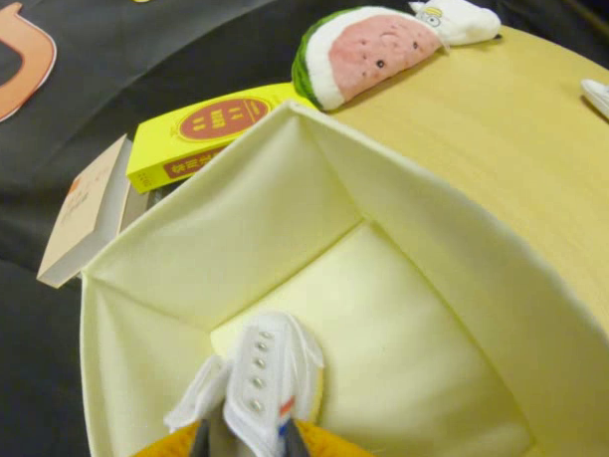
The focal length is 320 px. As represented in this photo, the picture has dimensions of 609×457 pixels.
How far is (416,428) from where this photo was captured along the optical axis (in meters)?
0.175

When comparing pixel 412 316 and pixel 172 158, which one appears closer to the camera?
pixel 412 316

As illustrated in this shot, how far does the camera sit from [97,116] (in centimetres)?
55.6

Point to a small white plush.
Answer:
[457,19]

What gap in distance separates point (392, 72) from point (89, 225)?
513 mm

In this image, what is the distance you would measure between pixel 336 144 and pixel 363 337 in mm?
164

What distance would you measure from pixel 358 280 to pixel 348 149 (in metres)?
0.140

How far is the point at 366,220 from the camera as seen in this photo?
0.277 meters

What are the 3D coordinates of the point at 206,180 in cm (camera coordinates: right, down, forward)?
(-5.7, -3.4, 18.5)

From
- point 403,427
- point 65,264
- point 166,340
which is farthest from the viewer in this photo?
point 65,264

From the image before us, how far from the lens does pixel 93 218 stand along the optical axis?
1.187ft

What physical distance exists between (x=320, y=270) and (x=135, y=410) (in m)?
0.197

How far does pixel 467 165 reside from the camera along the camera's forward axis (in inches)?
12.39

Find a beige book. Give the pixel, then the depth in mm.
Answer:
(89, 211), 384 mm

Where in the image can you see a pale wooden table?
(561,216)

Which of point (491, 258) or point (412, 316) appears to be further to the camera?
point (412, 316)

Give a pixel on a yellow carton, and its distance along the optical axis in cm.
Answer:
(203, 131), 40.5 cm

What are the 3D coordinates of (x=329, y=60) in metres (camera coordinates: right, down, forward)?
(0.047, -0.278, 0.396)

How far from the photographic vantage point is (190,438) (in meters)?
0.096

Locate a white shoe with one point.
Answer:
(263, 385)

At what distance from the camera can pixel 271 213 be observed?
0.221 meters

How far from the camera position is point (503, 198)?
273mm

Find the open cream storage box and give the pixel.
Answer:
[243,226]
